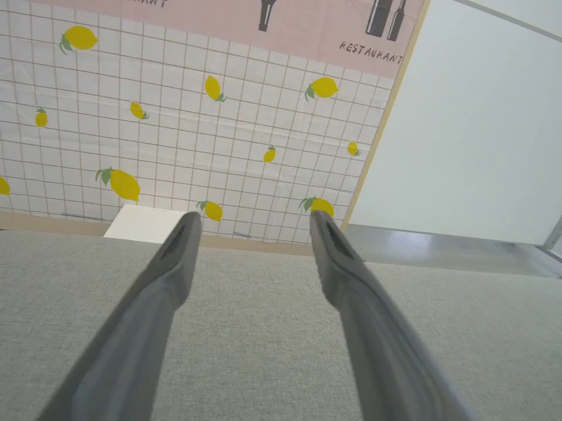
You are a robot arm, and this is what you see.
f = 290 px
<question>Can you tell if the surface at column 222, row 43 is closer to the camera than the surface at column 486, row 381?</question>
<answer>No</answer>
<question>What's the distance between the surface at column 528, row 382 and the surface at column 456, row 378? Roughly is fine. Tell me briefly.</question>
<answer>Just about 8 centimetres.</answer>
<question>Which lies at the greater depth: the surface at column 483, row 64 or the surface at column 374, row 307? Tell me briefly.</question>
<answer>The surface at column 483, row 64 is further away.</answer>
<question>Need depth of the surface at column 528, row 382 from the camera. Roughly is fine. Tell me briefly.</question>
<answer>Roughly 27 centimetres.</answer>
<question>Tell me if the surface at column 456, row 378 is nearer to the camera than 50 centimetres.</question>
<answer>Yes</answer>
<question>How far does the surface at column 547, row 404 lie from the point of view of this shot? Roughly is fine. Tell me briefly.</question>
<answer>Around 25 centimetres.</answer>
